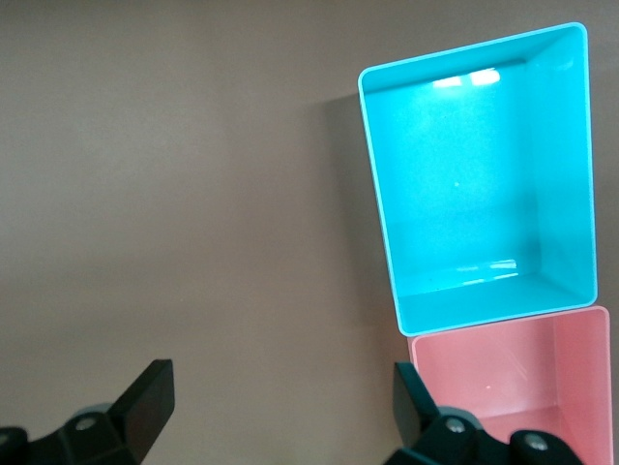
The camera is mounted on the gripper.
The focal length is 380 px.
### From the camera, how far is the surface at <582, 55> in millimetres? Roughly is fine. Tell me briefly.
Around 390 millimeters.

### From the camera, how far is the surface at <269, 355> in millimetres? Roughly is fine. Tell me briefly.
Around 582 millimeters.

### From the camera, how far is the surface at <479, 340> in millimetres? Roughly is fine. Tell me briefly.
Around 567 millimeters.

